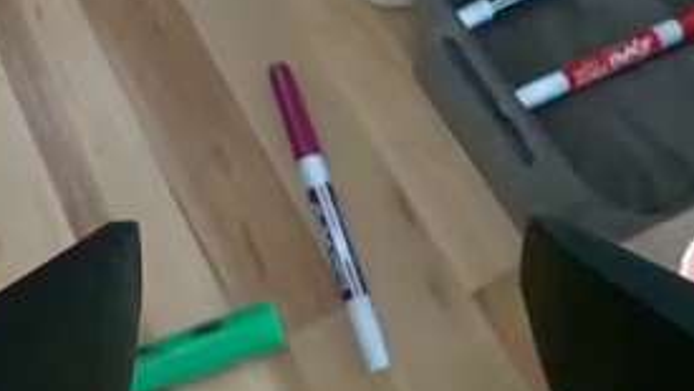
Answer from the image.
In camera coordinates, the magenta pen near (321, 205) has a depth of 0.343 meters.
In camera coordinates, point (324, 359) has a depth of 0.331 meters.
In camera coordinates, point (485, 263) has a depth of 0.349 meters.
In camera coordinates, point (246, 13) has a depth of 0.381 meters.
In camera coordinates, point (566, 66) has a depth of 0.368 meters.
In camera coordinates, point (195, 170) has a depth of 0.353 meters.
